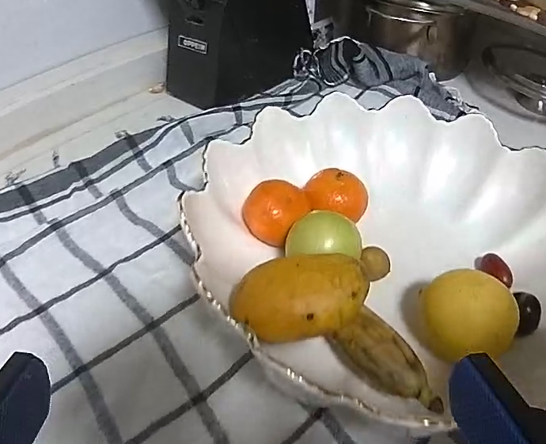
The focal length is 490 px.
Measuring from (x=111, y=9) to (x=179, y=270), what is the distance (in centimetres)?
30.8

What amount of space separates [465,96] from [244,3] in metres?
0.296

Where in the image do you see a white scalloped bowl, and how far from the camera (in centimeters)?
[422, 156], 39.1 centimeters

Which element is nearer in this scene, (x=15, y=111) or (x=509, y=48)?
(x=15, y=111)

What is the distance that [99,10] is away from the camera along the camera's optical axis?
453 millimetres

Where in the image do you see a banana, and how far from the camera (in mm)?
(382,351), 245 mm

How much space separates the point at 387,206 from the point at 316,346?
0.152 metres

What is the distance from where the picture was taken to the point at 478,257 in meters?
0.344

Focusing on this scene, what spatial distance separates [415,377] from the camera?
23.3cm

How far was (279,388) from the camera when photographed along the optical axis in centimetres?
27.1

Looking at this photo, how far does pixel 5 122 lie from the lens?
422 millimetres

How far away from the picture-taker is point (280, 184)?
13.11 inches

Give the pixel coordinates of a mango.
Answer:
(301, 298)

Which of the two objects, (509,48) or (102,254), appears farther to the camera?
(509,48)

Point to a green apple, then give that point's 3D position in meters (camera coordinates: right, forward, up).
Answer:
(323, 237), at (0.030, 0.293, -0.009)

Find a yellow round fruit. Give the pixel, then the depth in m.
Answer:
(467, 316), 0.248 m

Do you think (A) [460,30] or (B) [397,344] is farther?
(A) [460,30]

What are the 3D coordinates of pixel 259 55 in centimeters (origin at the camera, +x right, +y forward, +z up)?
(-1.3, 49.4, 17.5)

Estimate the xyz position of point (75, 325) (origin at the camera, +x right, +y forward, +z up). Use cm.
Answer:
(-12.8, 29.6, -6.8)

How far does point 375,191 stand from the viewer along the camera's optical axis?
390 mm

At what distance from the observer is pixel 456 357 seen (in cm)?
25.4

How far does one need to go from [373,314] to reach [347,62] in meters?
0.353
